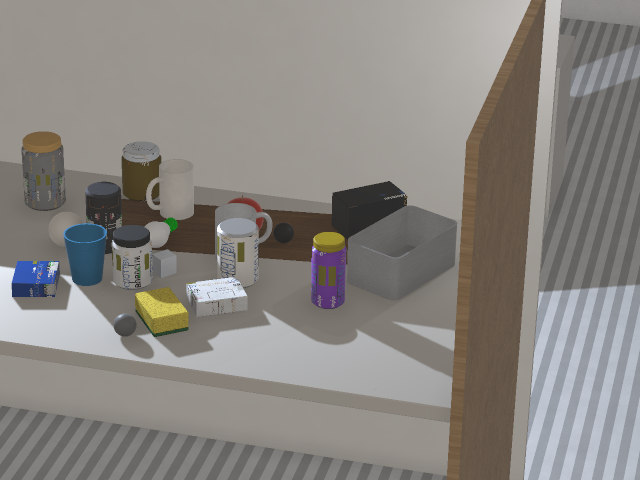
Determine whether the bin @ [396, 242] is located at a distance greater than 5 metres from the camera.
No
Determine whether the ball @ [125, 325] is located at a distance greater than 2 metres from the camera.
Yes
Determine whether the block @ [164, 263] is located at a distance greater than 4.5 metres from the camera.
No
Determine whether the can @ [238, 250] is located at a distance greater than 5.9 metres from the camera.
No
Determine whether the surface at [137, 179] is located at a distance greater than 2 metres from the camera.
Yes
